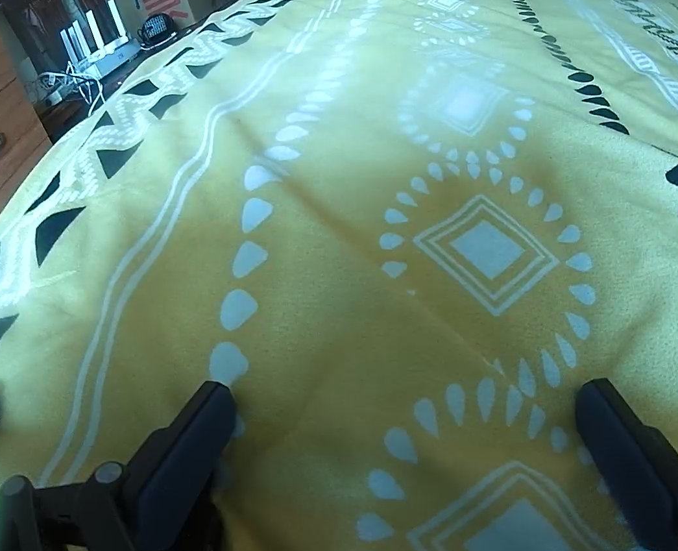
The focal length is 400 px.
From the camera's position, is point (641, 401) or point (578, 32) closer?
point (641, 401)

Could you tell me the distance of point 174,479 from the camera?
0.080m

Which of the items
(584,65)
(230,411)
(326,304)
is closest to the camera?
(230,411)

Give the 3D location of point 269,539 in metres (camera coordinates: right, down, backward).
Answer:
(-0.024, 0.079, -0.100)

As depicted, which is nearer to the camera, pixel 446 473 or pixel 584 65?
pixel 446 473

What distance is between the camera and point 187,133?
26.5 centimetres

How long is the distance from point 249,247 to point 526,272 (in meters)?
0.118

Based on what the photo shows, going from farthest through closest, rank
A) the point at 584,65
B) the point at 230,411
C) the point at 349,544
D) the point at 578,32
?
the point at 578,32, the point at 584,65, the point at 230,411, the point at 349,544

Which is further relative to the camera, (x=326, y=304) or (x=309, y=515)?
(x=326, y=304)

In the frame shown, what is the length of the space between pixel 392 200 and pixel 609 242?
100 mm

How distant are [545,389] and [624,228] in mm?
88

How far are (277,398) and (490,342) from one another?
75 millimetres

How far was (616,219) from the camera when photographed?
146 millimetres

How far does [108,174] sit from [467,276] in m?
0.254

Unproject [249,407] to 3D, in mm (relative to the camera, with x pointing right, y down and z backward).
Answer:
(-32, 45, -129)

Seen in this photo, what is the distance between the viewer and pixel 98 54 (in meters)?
0.966

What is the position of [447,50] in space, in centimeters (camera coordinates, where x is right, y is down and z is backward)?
(8.9, -20.1, -30.4)

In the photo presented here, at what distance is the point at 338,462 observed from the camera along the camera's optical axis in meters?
0.111

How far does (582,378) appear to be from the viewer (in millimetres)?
112

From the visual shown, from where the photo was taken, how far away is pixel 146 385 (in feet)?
0.465

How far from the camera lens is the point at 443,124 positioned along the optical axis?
0.720 feet

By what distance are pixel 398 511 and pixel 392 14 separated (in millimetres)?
477

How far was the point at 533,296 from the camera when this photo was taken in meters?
0.135
